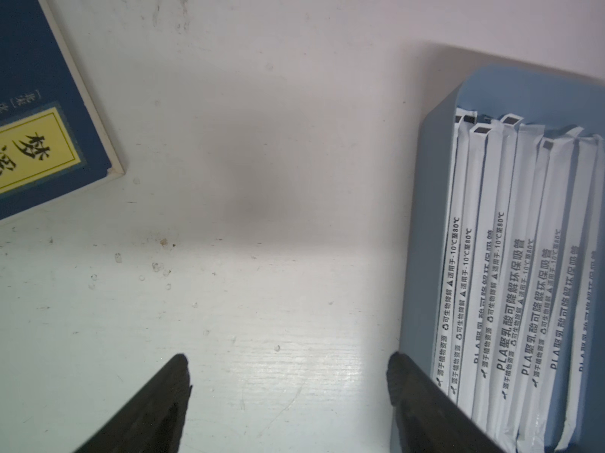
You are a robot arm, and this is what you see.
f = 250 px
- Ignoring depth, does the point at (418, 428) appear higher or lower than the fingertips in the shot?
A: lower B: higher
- A
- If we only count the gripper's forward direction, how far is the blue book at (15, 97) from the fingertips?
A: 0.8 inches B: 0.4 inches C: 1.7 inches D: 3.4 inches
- D
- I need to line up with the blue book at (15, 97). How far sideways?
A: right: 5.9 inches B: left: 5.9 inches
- B
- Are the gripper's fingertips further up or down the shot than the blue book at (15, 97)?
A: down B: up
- A
